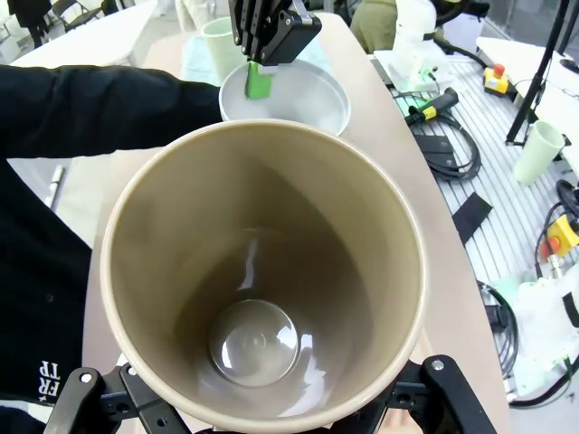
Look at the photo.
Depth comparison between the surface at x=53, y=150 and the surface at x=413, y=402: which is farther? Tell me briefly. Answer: the surface at x=53, y=150
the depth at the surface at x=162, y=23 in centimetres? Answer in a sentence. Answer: I'd estimate 296.9 cm.
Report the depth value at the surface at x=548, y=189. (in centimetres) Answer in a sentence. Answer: That's 65.9 cm.
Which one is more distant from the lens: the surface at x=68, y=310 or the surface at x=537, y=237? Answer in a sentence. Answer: It would be the surface at x=537, y=237.
